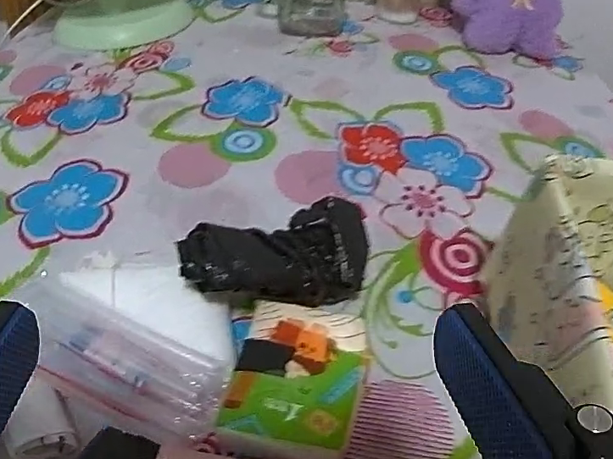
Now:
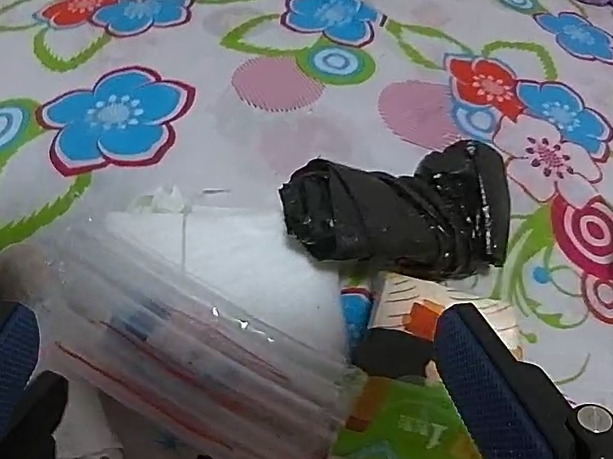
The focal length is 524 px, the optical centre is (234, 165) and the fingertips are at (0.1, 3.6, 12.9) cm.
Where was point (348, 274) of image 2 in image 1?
[239, 305]
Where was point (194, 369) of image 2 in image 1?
[122, 371]
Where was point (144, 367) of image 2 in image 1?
[85, 371]
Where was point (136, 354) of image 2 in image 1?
[79, 362]
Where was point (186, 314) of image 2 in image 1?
[115, 334]
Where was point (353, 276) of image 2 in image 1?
[246, 307]
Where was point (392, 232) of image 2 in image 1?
[254, 271]
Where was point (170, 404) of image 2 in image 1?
[105, 395]
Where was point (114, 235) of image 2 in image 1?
[64, 286]
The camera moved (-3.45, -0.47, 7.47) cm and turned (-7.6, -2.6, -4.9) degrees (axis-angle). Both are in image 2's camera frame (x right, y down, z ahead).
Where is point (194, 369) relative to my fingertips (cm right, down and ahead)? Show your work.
Match in image 1: (122, 371)
Lens distortion: too large to triangulate
Depth ~ 13.6 cm
Right of the camera ~ -1.1 cm
Down from the camera ~ 5.6 cm
Offset = (right, down, depth) - fingertips = (-1.1, 5.6, 13.6) - (0.1, 3.6, 12.9) = (-1.2, 2.0, 0.7) cm
Between the fingers? no
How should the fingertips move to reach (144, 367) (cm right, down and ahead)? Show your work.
Match in image 1: (85, 371)
Lens distortion: too large to triangulate
Depth ~ 13.8 cm
Right of the camera ~ -2.5 cm
Down from the camera ~ 5.7 cm
Offset = (right, down, depth) - fingertips = (-2.5, 5.7, 13.8) - (0.1, 3.6, 12.9) = (-2.6, 2.1, 0.9) cm
Between the fingers? no
